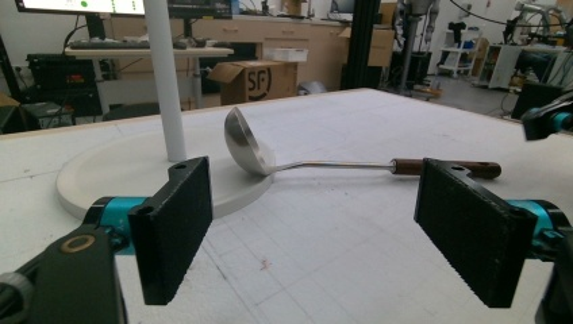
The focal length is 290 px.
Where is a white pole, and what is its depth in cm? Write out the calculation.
Position in the image: (165, 81)
Edge pixels: (155, 82), (176, 79)
Size in pixels = √((176 − 155)² + (82 − 79)²) = 21 px
Real size ≈ 1.9 cm
Depth = focal length × real size / size in pixels = 290 × 1.9 / 21 = 26.2 cm
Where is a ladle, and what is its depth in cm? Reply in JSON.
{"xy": [253, 145], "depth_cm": 26.9}
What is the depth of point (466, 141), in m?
0.443
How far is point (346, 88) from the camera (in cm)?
155.0
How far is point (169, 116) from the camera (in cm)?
28.7
